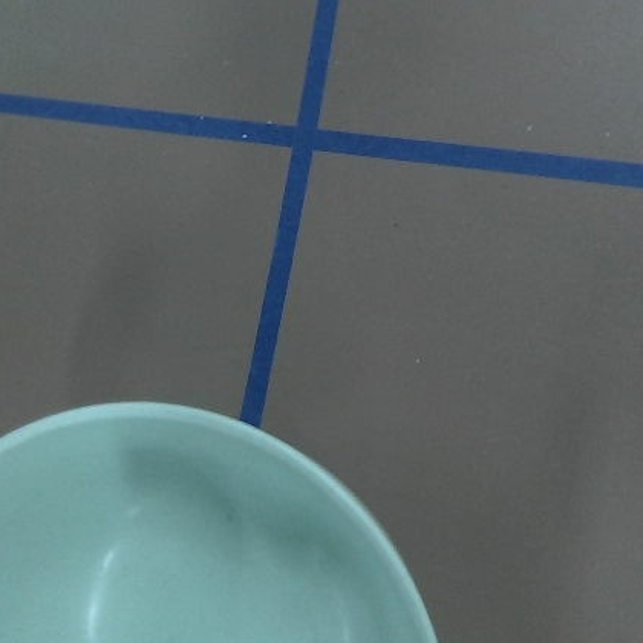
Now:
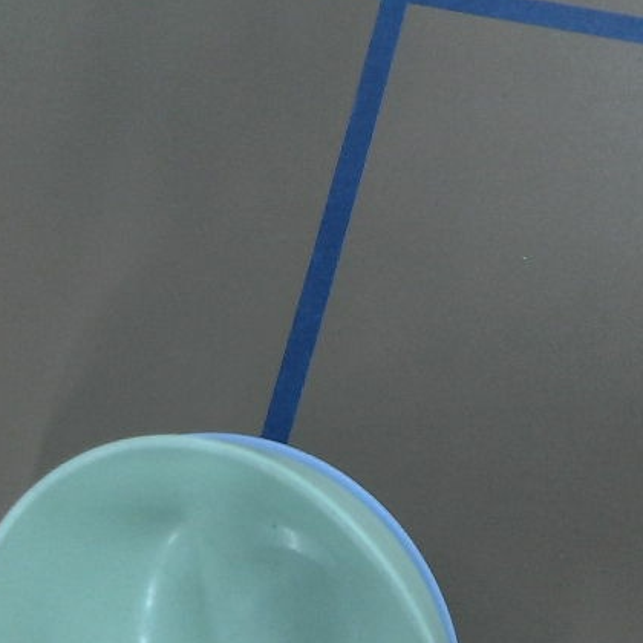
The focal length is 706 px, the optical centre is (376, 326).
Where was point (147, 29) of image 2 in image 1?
[111, 185]
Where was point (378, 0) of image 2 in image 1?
[290, 149]
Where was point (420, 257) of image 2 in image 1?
[333, 362]
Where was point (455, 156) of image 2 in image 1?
[357, 277]
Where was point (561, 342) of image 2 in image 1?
[447, 427]
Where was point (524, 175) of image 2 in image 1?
[413, 289]
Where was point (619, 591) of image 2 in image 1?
[500, 627]
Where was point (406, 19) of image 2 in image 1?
[313, 162]
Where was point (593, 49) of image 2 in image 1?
[464, 179]
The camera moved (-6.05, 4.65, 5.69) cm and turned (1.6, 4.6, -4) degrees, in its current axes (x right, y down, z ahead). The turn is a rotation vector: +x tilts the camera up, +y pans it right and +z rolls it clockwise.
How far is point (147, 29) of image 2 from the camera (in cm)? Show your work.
In image 1: (111, 185)
Lens distortion: small
Corrected for the turn = (111, 185) rotated by (-1.6, -4.6, 4) degrees = (56, 180)
Disparity in y = 180 − 29 = 151 px
Pixels from centre = 180 − 326 = -146 px
Depth = (focal length × move down − pixels from centre × move ahead) / disparity = (706 × 4.65 − (-146) × 5.69) / 151 = (3282.9 − (-830.74)) / 151 = 4113.64 / 151 = 27.2 cm
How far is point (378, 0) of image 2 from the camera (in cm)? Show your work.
In image 1: (290, 149)
Lens distortion: small
Corrected for the turn = (290, 149) rotated by (-1.6, -4.6, 4) degrees = (245, 160)
Disparity in y = 160 − 0 = 160 px
Pixels from centre = 160 − 326 = -166 px
Depth = (focal length × move down − pixels from centre × move ahead) / disparity = (706 × 4.65 − (-166) × 5.69) / 160 = (3282.9 − (-944.54)) / 160 = 4227.44 / 160 = 26.4 cm
